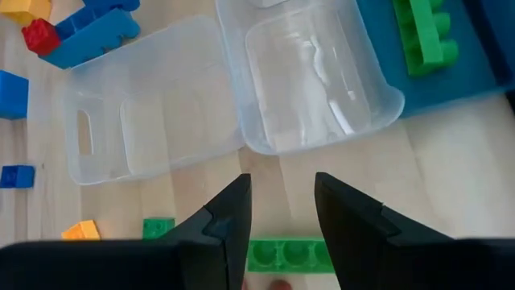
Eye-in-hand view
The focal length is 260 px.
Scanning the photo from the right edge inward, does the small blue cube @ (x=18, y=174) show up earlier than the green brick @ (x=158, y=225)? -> no
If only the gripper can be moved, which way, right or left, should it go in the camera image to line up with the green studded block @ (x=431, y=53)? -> right
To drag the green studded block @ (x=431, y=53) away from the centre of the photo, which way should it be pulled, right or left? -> right
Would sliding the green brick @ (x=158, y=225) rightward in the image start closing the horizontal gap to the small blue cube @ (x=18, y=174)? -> no
